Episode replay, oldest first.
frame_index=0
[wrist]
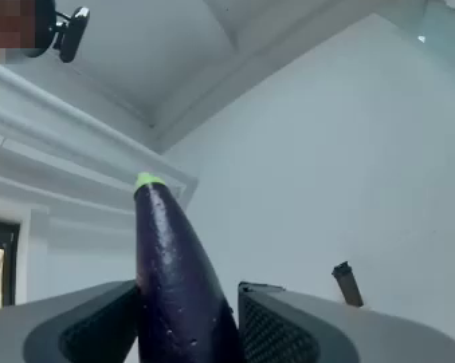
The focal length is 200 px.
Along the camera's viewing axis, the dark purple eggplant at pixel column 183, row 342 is 8 centimetres out.
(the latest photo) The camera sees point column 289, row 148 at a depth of 132 centimetres.
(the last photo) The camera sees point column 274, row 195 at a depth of 128 centimetres.
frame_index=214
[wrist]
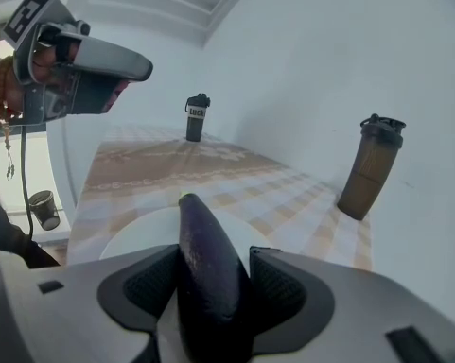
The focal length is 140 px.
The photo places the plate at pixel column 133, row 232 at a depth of 12 centimetres.
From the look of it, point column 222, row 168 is 36 centimetres from the camera.
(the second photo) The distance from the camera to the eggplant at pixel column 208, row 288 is 8 centimetres.
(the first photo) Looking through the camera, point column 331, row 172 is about 116 centimetres away.
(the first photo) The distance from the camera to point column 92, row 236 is 105 centimetres.
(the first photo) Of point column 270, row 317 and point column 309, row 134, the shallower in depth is point column 270, row 317.
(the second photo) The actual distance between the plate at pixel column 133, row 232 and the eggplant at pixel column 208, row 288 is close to 9 centimetres.
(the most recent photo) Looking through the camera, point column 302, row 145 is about 50 centimetres away.
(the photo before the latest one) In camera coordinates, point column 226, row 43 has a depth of 196 centimetres.
